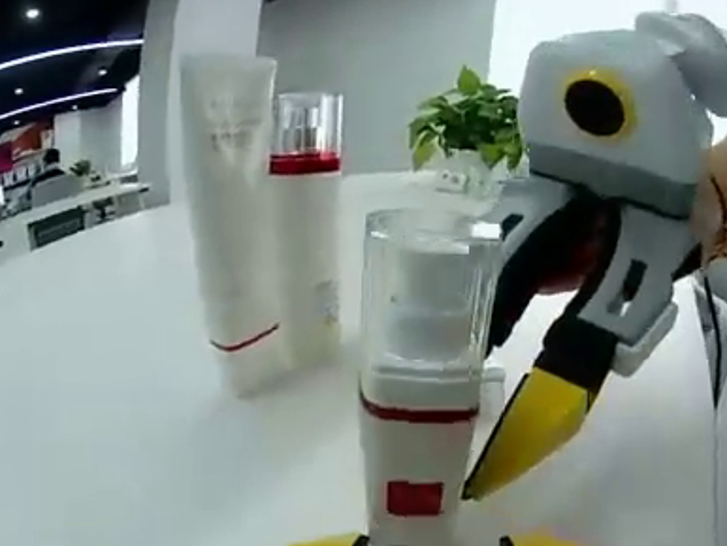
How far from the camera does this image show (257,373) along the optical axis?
22.0 centimetres

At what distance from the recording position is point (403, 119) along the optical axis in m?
2.550

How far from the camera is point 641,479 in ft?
0.467

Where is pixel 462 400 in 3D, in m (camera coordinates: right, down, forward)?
(0.021, 0.026, 0.078)

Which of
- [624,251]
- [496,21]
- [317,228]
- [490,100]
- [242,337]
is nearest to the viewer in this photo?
[624,251]

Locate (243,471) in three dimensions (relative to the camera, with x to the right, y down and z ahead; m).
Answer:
(-0.060, 0.089, 0.164)

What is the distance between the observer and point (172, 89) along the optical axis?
2.174 m

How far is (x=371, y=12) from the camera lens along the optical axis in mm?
2506

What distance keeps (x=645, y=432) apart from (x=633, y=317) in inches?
4.98

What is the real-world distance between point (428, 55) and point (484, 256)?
2719 millimetres

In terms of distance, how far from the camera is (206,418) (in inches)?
7.86

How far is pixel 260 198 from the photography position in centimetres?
20.5

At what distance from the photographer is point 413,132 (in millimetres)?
1178

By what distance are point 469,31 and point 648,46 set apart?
2.571m

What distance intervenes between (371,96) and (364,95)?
0.239 feet

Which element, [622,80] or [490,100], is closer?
[622,80]

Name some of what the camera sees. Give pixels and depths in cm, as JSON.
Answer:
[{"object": "white table", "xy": [89, 426], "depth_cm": 18.8}, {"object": "white pump bottle", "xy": [415, 415], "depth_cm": 7.9}, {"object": "red-banded bottle", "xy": [307, 217], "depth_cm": 22.7}, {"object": "potted plant", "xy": [468, 123], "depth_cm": 102.2}, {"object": "tall white tube", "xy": [230, 236], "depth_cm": 19.2}]

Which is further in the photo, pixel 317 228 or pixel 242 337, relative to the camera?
pixel 317 228
